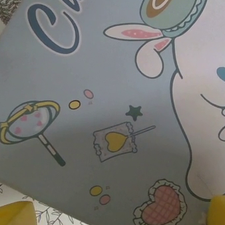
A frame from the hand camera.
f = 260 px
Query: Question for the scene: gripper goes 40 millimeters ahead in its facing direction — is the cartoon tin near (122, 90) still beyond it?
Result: no
